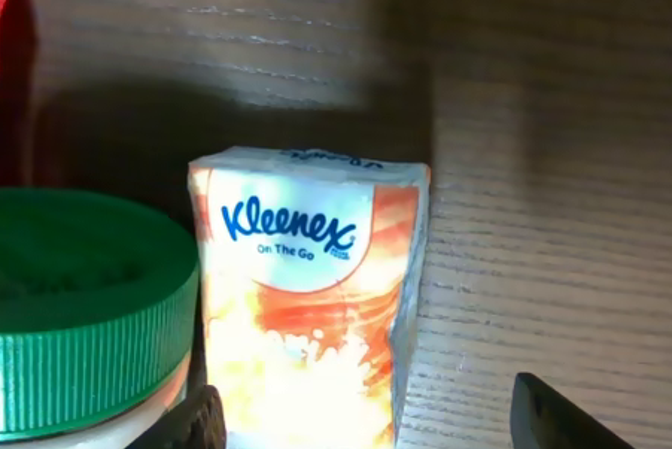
Going sideways, which direction moves the gripper toward the small orange-and-white Kleenex tissue pack at pixel x=309, y=300: right or left?
(a) right (b) left
(b)
the move from the green-lidded jar at pixel x=26, y=330 to the small orange-and-white Kleenex tissue pack at pixel x=309, y=300 in camera left/right, up/down, forward/back?
(a) 5 cm right, then 0 cm up, then 2 cm forward (b) 5 cm left, then 0 cm up, then 2 cm forward
(a)
